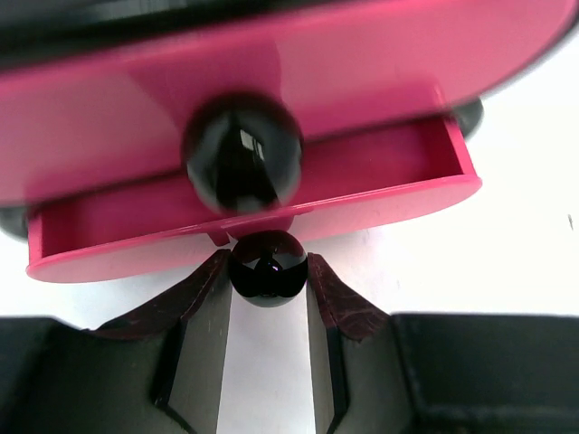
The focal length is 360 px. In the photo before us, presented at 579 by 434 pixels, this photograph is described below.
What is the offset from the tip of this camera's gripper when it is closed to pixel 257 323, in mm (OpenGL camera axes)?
(-11, -48, -73)

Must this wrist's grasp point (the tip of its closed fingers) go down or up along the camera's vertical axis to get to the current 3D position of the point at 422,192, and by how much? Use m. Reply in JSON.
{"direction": "up", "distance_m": 0.027}

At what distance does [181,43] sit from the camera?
6.9 centimetres

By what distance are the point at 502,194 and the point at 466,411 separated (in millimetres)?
257

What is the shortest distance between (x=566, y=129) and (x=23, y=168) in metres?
0.324

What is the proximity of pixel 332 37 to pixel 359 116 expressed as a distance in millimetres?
36

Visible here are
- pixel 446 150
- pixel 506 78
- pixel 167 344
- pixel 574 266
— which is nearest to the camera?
pixel 167 344

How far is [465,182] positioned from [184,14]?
0.109 meters

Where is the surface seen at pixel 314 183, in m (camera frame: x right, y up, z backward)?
(0.013, 0.015, -0.141)

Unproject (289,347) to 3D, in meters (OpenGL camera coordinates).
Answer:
(0.004, -0.078, -0.218)

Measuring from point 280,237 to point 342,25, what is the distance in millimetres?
79

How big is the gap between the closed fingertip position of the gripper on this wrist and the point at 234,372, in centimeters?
10.3

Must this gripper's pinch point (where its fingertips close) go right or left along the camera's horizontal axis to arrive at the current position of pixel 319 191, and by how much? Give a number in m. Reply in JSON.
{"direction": "right", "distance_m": 0.020}

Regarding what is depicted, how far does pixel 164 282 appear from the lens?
0.229 meters

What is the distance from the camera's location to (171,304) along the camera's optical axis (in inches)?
3.52

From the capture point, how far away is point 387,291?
227mm

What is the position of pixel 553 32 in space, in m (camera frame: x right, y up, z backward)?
(0.072, 0.050, -0.093)

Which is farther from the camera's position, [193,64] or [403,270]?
[403,270]

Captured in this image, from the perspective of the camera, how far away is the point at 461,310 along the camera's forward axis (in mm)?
223

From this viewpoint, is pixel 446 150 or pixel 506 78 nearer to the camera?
pixel 506 78

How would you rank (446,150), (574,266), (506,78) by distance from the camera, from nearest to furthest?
(506,78) → (446,150) → (574,266)

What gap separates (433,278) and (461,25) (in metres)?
0.178

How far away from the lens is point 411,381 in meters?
0.035

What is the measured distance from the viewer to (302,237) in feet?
0.535

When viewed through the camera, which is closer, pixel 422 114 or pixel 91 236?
pixel 422 114

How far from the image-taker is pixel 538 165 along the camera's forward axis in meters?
0.248

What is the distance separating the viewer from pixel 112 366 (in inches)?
1.90
